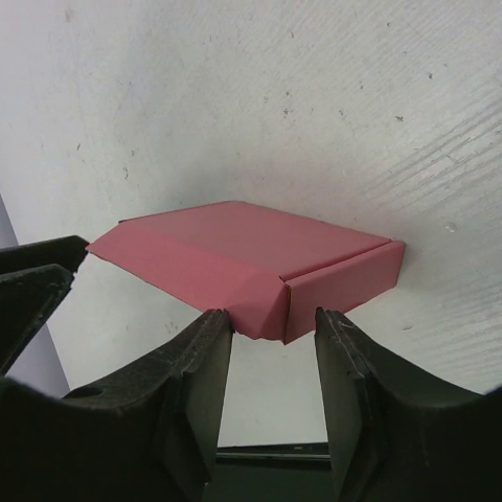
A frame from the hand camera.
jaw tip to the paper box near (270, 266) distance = 1.3 centimeters
